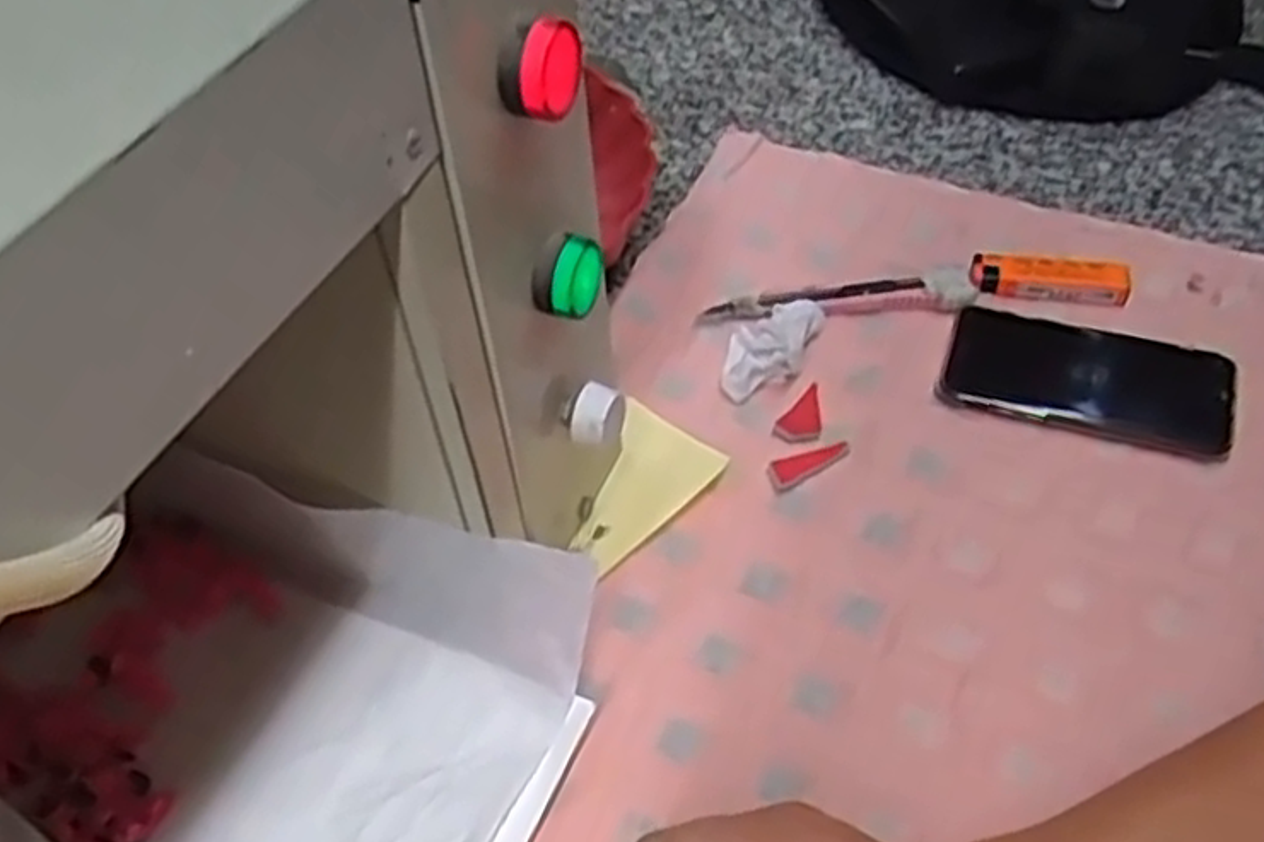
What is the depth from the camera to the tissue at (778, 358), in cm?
55.3
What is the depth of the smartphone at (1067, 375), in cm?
54.7
